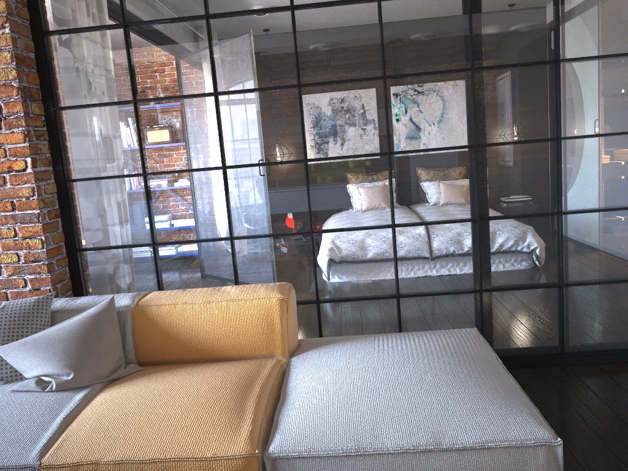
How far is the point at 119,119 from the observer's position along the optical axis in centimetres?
281

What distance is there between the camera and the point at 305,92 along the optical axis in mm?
2740

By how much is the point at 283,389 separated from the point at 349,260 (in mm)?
962

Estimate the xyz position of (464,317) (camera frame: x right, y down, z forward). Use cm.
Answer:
(80, 42, 288)

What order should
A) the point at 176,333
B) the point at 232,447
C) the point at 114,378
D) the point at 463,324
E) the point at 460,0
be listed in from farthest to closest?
the point at 463,324 > the point at 460,0 > the point at 176,333 > the point at 114,378 > the point at 232,447

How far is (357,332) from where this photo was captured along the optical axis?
2.93 meters

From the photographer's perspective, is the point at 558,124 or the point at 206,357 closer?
the point at 206,357

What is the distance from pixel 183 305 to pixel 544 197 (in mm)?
1851

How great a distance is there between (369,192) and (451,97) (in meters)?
0.62

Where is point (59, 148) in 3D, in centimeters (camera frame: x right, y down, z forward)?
(-133, -48, 285)

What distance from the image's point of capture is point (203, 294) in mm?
2453

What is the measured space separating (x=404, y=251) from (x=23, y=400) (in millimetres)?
1833

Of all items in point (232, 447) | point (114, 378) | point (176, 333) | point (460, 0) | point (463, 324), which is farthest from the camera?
point (463, 324)

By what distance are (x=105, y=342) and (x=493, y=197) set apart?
1.96 meters

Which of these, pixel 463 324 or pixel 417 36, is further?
pixel 463 324

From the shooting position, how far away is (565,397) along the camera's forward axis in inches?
100

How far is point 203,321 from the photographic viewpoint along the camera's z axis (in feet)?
7.75

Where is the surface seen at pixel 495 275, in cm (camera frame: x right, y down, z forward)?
(95, 19, 283)

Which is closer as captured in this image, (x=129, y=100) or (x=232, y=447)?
(x=232, y=447)

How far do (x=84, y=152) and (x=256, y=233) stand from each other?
996 millimetres

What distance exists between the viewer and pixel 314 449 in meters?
1.64

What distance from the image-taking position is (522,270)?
282 centimetres

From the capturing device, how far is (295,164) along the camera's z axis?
2.80 meters
